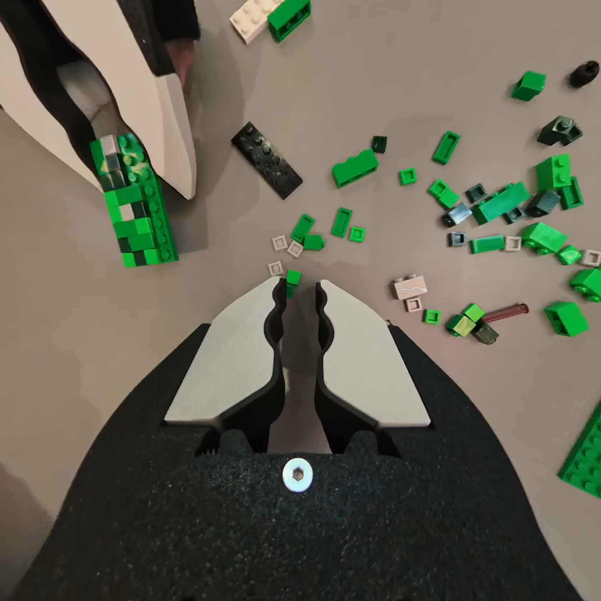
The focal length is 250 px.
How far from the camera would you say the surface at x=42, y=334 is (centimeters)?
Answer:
17.7cm.
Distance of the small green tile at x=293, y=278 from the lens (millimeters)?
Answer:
153mm.
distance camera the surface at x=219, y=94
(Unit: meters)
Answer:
0.156m.
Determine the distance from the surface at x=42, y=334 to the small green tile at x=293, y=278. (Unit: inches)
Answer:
7.2in.
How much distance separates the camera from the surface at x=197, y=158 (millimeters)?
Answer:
160mm.
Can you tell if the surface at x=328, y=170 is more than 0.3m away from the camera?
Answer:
No.
